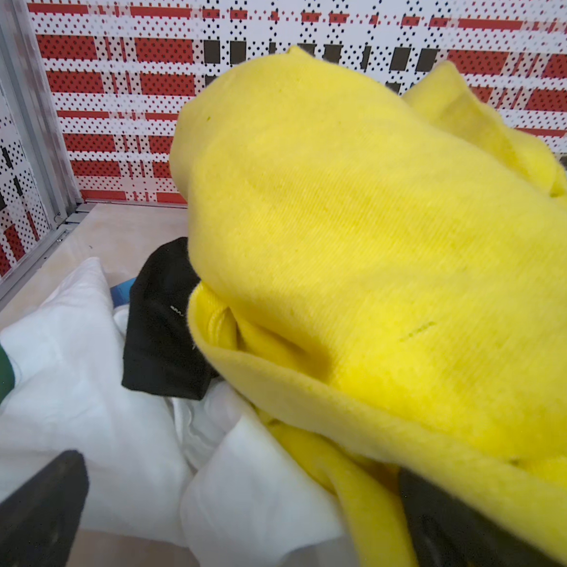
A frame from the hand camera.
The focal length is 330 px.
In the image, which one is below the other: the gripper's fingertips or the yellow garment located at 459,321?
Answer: The gripper's fingertips
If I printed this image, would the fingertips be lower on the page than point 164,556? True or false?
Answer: False
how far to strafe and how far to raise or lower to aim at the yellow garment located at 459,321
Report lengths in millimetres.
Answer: Right by 57 mm; up by 42 mm
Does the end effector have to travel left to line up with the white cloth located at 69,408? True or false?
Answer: True
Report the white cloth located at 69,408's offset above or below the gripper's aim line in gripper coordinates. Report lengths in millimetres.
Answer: Down by 47 mm
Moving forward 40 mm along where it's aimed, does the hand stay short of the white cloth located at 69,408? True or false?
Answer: True
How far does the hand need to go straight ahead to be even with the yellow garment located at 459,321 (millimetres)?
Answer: 8 mm
